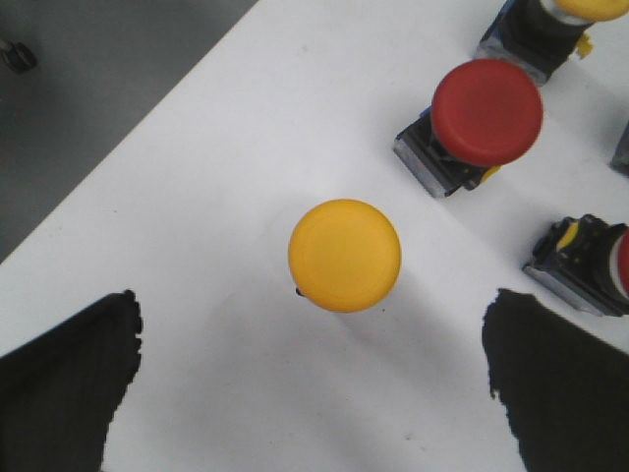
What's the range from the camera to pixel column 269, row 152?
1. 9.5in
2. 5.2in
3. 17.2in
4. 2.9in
1
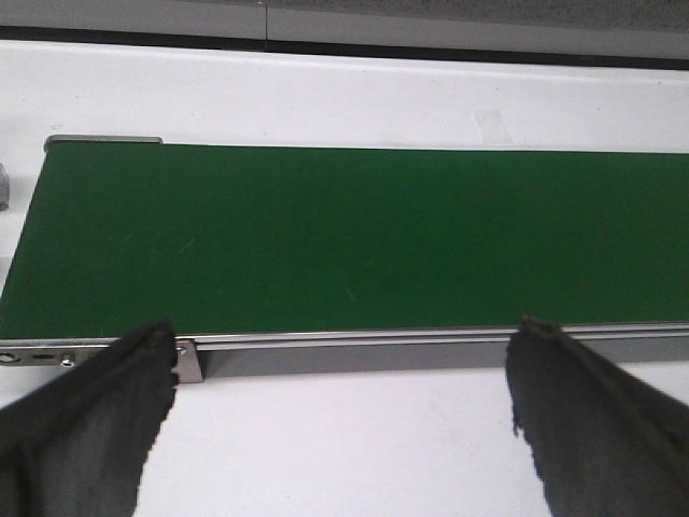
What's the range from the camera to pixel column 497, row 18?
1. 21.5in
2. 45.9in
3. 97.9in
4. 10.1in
1
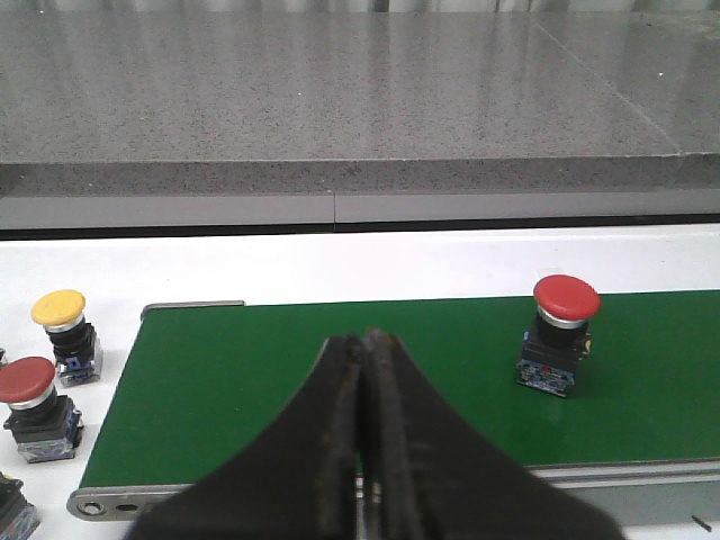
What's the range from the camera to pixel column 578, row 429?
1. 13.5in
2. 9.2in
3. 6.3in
1
